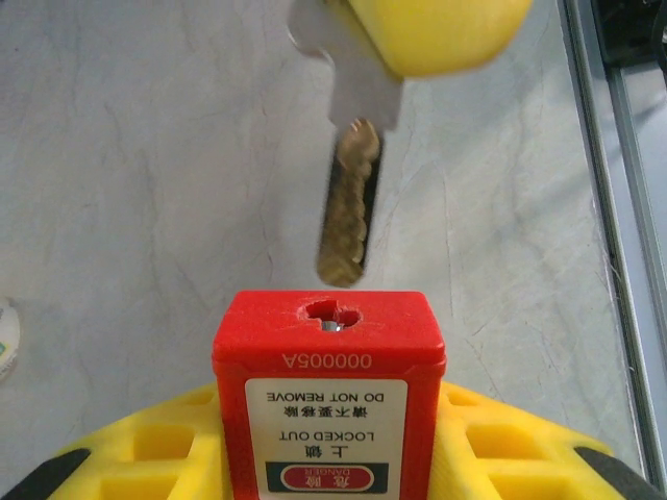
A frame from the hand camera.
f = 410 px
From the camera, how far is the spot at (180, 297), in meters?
Roughly 0.366 m.
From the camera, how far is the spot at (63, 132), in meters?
Roughly 0.487 m.
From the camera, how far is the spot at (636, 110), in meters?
Roughly 0.259 m.
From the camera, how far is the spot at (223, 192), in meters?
Roughly 0.373 m.
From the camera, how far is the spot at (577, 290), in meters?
Roughly 0.250 m.
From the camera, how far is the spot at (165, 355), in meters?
Roughly 0.358 m.
